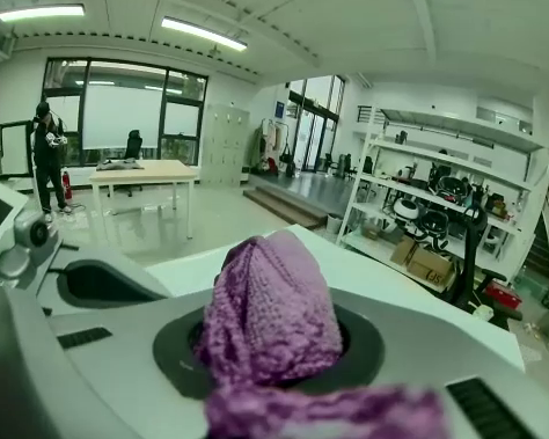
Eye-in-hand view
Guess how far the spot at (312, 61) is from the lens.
I'd say 2.22 meters.
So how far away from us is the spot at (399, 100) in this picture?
I'd say 4.83 meters.
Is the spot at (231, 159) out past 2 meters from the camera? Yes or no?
yes
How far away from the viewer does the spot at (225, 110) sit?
The spot at (225, 110) sits about 3.16 meters away.
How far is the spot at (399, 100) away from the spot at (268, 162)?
I get 5.66 meters.
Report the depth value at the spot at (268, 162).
Around 4.62 meters.
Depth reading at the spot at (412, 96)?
Approximately 4.36 meters.
